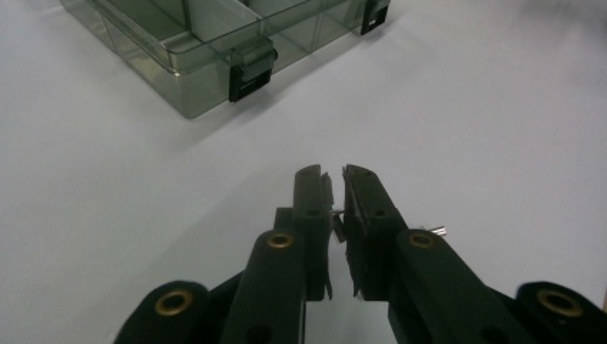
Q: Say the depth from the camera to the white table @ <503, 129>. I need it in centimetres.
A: Maybe 19.8 cm.
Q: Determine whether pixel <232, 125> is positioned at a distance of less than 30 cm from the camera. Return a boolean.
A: True
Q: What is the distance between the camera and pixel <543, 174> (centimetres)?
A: 18.1 cm.
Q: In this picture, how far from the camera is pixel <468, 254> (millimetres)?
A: Approximately 144 mm.
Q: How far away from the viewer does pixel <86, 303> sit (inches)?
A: The camera is 4.3 in from pixel <86, 303>.
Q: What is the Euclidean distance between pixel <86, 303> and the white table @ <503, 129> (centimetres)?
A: Best guess: 23.5 cm.
